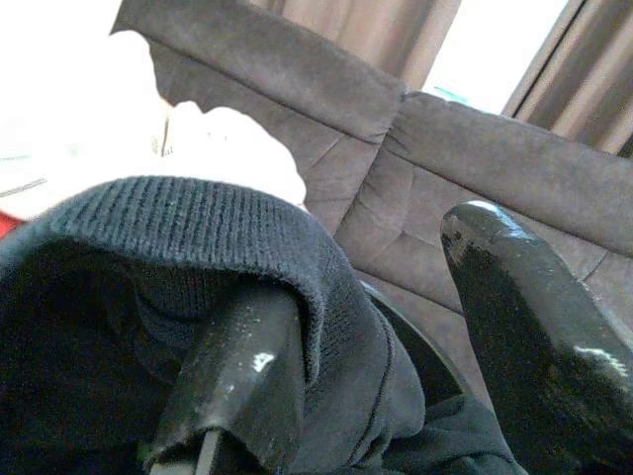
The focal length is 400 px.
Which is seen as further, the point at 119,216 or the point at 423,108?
the point at 423,108

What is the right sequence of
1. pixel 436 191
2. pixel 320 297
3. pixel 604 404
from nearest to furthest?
pixel 604 404 → pixel 320 297 → pixel 436 191

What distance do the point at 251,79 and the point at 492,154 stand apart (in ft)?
1.923

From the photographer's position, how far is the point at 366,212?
36.80 inches

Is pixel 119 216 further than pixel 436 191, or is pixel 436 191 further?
pixel 436 191

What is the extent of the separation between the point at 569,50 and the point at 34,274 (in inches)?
49.09

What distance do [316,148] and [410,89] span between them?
0.290 m

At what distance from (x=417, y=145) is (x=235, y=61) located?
47.5 cm

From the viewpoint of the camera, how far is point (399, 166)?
0.945 m

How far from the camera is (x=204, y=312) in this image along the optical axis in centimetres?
8.0

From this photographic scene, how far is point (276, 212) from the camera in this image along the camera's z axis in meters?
0.072

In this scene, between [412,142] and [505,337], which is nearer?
[505,337]

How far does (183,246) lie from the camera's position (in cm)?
6.4

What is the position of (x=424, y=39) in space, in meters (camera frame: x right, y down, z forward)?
(0.285, -0.514, 1.059)

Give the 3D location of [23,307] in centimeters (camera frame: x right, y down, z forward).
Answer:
(-5.8, 1.5, 7.8)

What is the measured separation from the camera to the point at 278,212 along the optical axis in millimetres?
73

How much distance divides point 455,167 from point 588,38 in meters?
0.486

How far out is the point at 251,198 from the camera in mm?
71

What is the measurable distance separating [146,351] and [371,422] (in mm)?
79

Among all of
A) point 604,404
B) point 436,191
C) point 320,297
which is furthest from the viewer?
point 436,191

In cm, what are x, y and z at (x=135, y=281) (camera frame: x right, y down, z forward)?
(-3.7, 1.0, 8.0)

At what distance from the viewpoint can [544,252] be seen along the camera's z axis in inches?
2.76

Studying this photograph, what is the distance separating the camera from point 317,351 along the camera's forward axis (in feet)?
0.246
